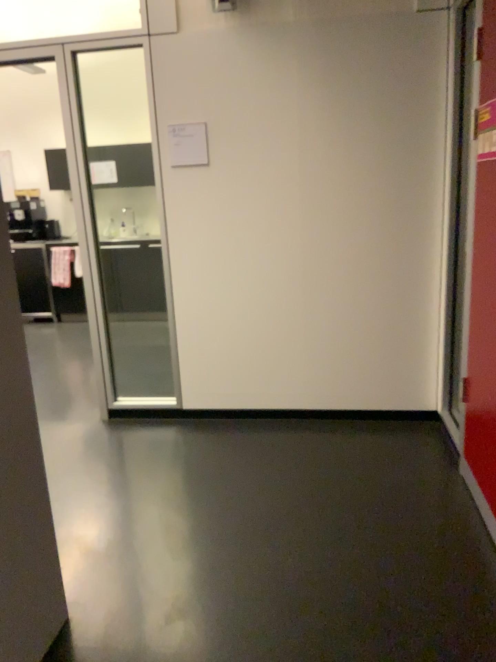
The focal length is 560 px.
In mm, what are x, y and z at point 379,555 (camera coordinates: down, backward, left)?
(861, -2062, -493)

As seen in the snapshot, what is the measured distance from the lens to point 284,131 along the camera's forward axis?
292 cm

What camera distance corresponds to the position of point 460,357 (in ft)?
9.45

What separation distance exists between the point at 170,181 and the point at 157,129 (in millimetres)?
276

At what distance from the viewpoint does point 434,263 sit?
9.75ft

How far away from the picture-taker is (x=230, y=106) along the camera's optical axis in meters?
2.92

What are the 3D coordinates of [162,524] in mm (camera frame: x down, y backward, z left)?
(836, -2311, 350)

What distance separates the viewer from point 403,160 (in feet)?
9.43

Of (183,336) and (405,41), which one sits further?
(183,336)

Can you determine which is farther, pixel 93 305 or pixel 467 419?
pixel 93 305

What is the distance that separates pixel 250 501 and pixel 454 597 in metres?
0.92

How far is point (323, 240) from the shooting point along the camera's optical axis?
119 inches

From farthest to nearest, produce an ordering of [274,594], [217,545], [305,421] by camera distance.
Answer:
[305,421], [217,545], [274,594]

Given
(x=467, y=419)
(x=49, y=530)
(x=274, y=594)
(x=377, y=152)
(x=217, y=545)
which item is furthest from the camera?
(x=377, y=152)

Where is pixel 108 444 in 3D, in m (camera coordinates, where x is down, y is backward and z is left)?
(0.67, -3.10, 0.77)

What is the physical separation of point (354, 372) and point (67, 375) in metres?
2.43

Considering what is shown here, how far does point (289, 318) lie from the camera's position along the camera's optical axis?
124 inches

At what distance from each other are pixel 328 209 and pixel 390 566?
1781mm

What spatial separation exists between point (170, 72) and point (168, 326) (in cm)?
138

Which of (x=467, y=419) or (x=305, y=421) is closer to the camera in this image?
(x=467, y=419)

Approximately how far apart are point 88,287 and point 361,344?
5.30 feet

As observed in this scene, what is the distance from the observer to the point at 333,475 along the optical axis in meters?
2.66

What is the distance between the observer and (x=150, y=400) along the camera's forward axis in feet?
11.3
